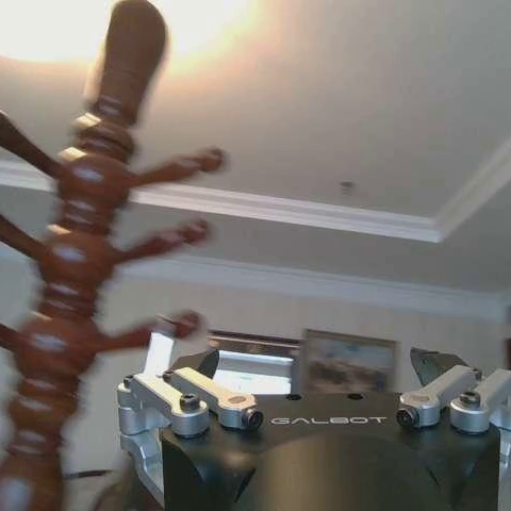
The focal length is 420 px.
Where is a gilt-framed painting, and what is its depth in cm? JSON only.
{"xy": [346, 364], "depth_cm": 347.2}
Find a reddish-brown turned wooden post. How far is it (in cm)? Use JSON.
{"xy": [69, 266], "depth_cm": 41.1}
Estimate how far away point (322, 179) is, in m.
2.488
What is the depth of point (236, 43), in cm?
162.8
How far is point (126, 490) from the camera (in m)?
2.401
